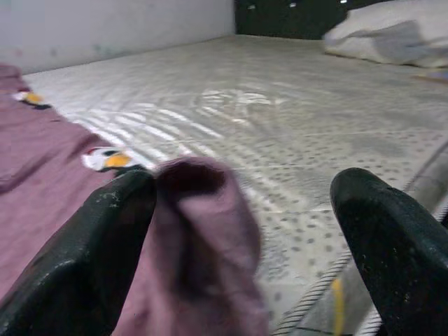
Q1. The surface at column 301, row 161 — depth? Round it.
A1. It's roughly 17 inches from the lens.

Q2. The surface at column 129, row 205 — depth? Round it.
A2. It's roughly 3 inches from the lens.

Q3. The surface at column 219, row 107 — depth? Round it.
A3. It's roughly 26 inches from the lens.

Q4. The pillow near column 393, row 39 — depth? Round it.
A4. It's roughly 37 inches from the lens.

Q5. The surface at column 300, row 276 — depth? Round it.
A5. It's roughly 11 inches from the lens.

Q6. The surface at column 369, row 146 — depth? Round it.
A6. It's roughly 19 inches from the lens.

